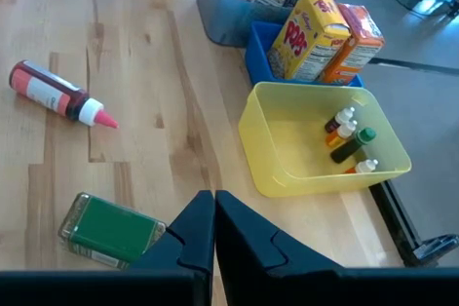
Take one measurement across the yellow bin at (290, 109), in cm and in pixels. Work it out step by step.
True size ≈ 18.9 cm
Edges: (243, 142), (391, 128)
Apparent size = √((391 - 243)² + (142 - 128)²) = 149 px
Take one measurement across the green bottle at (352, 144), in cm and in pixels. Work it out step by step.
True size ≈ 6.4 cm
Edges: (333, 159), (373, 129)
Apparent size = √((373 - 333)² + (159 - 129)²) = 50 px
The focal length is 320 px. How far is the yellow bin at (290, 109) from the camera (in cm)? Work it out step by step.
Distance from the camera = focal length · true size / apparent size = 320 · 18.9 / 149 = 40.6 cm
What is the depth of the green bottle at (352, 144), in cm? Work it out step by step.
Distance from the camera = focal length · true size / apparent size = 320 · 6.4 / 50 = 41.0 cm
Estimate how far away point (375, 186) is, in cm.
41.9
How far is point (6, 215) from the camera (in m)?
0.284
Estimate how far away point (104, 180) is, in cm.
32.6
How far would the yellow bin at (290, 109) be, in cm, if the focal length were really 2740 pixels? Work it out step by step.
Distance from the camera = focal length · true size / apparent size = 2740 · 18.9 / 149 = 347.6 cm
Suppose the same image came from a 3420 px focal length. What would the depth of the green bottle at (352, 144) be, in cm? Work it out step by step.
Distance from the camera = focal length · true size / apparent size = 3420 · 6.4 / 50 = 437.8 cm
